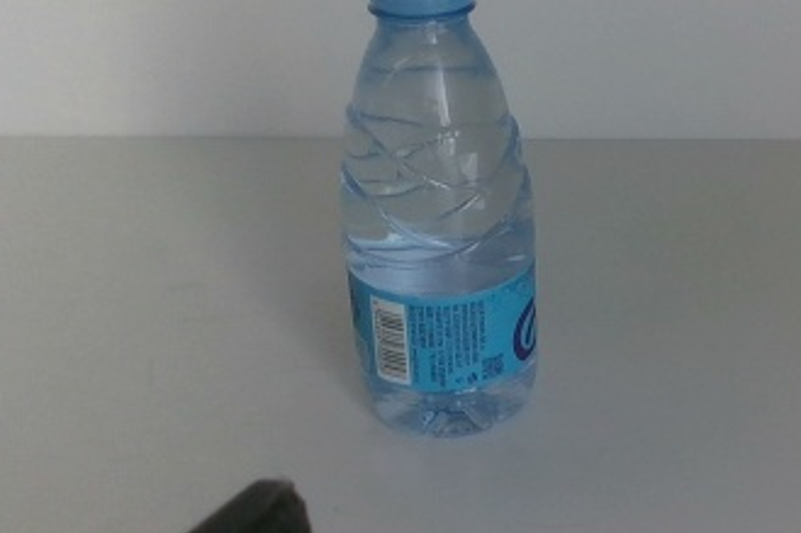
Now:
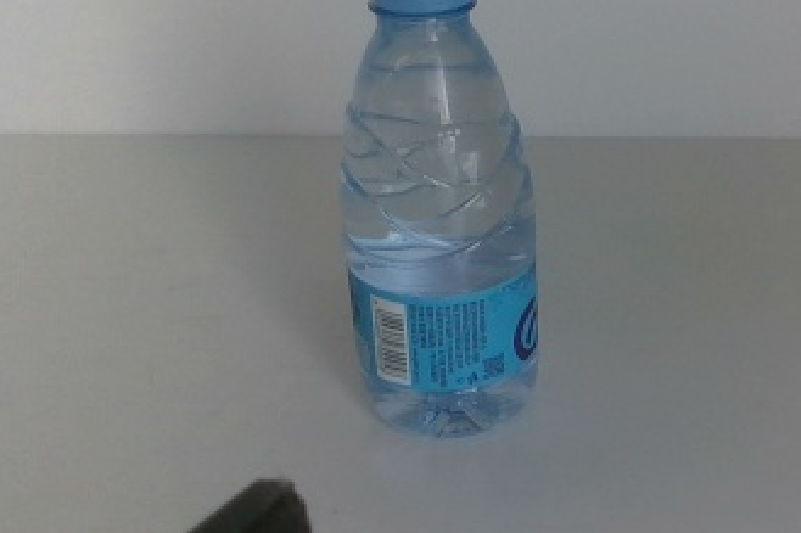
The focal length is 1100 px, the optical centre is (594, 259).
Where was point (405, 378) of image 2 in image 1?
[404, 378]
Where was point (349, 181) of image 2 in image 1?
[349, 182]
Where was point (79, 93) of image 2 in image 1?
[78, 95]
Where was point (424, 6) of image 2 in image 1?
[424, 8]
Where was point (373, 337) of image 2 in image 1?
[373, 337]
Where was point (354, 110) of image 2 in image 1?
[353, 112]
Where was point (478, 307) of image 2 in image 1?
[477, 308]
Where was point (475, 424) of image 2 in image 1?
[475, 424]
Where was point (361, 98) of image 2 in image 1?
[361, 100]
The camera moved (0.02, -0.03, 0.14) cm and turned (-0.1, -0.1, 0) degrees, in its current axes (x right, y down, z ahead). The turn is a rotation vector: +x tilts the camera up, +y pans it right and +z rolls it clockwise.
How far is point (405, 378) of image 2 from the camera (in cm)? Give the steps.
In image 1: (404, 378)
Lens distortion: small
Corrected for the turn = (404, 378) rotated by (0.1, 0.1, 0) degrees = (406, 376)
Parallax in y = 376 - 378 = -2 px, too small to triangulate
Depth by eye ≈ 37.6 cm
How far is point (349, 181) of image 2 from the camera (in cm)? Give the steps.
In image 1: (349, 182)
Lens distortion: small
Corrected for the turn = (349, 182) rotated by (0.1, 0.1, 0) degrees = (351, 180)
Parallax in x = 351 - 349 = 2 px, too small to triangulate
Depth by eye ≈ 36.0 cm
